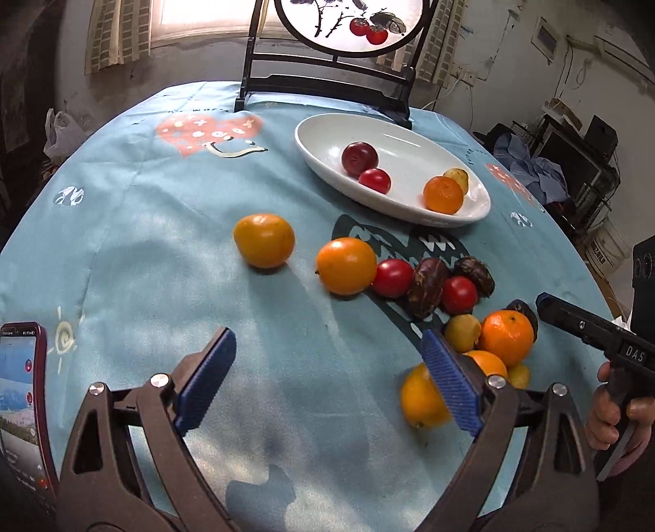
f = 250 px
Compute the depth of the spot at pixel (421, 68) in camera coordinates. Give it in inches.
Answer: Estimated at 29.7 inches.
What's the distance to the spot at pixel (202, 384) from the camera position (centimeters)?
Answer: About 7.4 centimeters.
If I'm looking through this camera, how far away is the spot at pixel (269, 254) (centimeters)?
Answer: That's 15.5 centimeters.
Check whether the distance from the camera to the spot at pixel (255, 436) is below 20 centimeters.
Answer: yes
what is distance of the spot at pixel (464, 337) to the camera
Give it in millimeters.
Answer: It's 144 millimeters away.
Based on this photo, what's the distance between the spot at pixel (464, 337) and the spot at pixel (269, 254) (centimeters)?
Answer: Straight line: 13.9 centimeters.
